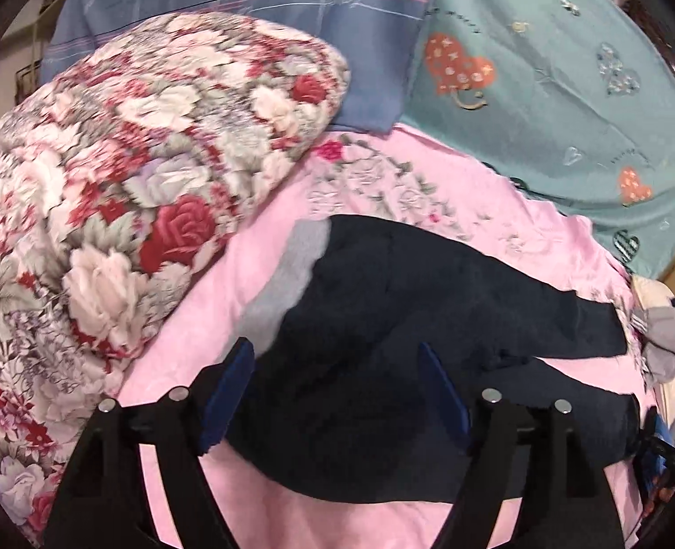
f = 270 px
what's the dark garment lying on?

a pink sheet

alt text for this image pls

Black pants with a grey waistband laid flat on pink bedding between two gripper jaws.

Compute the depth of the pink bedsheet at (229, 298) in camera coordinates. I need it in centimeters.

22.7 centimeters

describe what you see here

Two black gripper fingers with blue pads reach over a pair of black pants spread on a pink sheet, with a puffy floral quilt on the left and teal heart-print fabric at the upper right.

